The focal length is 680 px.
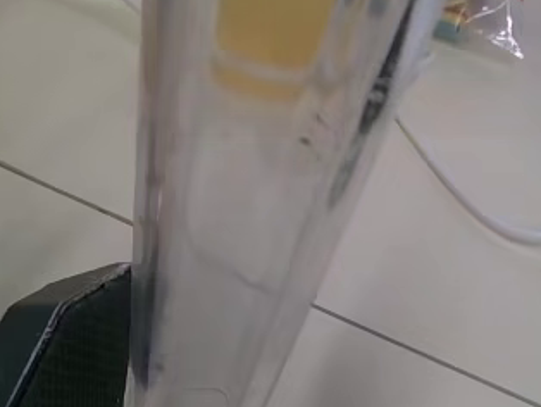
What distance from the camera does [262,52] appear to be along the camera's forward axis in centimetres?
11.6

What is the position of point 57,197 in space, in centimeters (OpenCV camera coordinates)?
(-7.3, -0.2, 23.5)

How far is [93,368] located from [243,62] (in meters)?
0.058

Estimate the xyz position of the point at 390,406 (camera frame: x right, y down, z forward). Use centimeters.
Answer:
(3.7, 6.3, 20.7)

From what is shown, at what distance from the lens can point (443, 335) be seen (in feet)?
0.772

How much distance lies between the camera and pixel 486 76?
0.398 metres

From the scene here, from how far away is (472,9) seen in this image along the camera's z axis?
427mm

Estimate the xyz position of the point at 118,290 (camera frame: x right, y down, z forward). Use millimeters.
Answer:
(-20, 12, 91)

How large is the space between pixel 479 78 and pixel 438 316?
19.8 centimetres

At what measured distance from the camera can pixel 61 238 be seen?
0.221 m

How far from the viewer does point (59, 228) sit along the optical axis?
22.5cm

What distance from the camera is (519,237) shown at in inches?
11.29

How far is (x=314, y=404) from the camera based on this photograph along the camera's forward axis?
20.0 cm

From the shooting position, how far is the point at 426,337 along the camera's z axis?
9.17 inches
